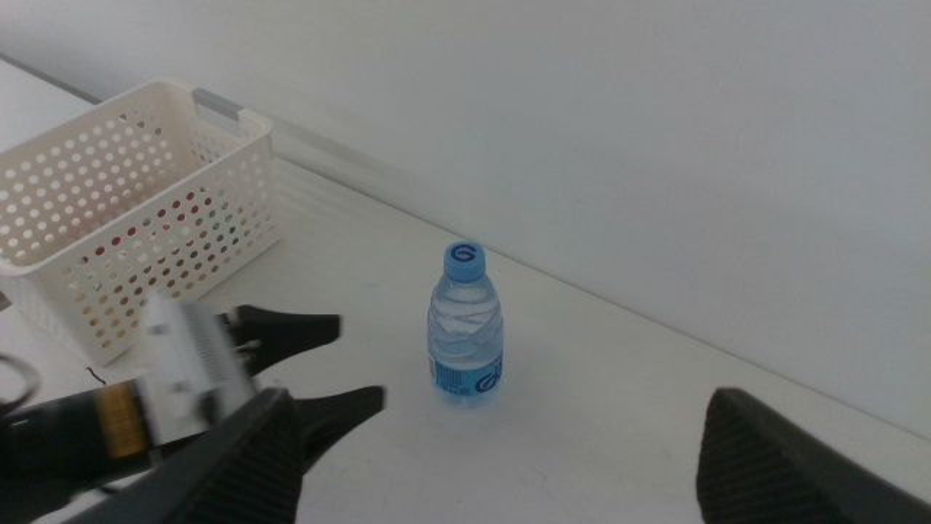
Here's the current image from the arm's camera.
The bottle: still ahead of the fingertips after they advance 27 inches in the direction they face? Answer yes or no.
No
